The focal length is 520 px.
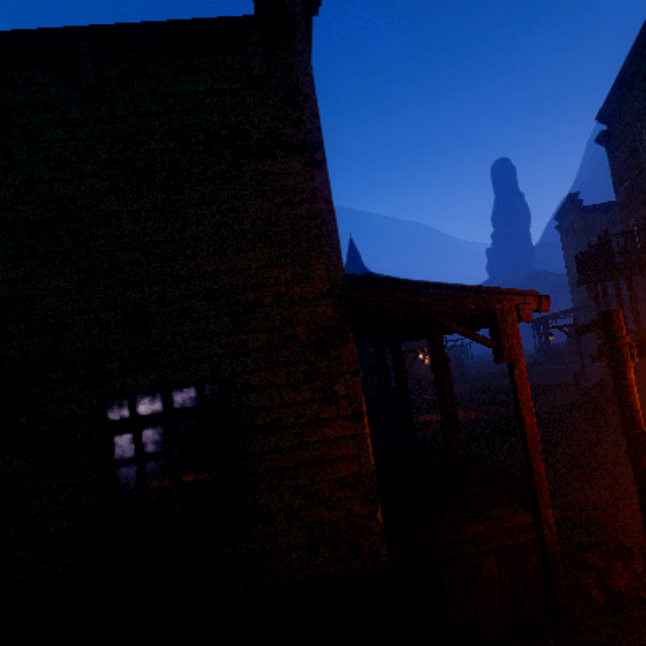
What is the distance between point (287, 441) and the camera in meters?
5.61

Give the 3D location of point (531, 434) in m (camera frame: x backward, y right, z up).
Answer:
(-5.53, 2.32, -1.23)

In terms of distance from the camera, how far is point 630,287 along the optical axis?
15584mm

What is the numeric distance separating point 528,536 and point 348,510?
212 cm

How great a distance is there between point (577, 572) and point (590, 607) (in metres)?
0.99

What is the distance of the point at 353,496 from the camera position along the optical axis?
5.59 m

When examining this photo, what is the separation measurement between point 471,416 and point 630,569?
15181mm

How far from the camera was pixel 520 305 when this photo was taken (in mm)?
5675

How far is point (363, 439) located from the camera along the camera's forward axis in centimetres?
562

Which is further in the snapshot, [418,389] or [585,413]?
[418,389]

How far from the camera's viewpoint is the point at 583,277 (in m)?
19.3

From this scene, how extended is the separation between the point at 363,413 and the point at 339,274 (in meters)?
1.55

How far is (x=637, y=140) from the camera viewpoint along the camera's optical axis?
2006 centimetres

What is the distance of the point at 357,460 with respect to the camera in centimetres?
563

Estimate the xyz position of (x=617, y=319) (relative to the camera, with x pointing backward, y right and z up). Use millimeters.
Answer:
(-4519, 2731, 26)

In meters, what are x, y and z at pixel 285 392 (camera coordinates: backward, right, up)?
(-5.65, -0.36, -0.75)

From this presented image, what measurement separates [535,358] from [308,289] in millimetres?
47566

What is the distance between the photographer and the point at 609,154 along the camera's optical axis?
24148 mm

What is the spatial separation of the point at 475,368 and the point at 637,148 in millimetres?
30876
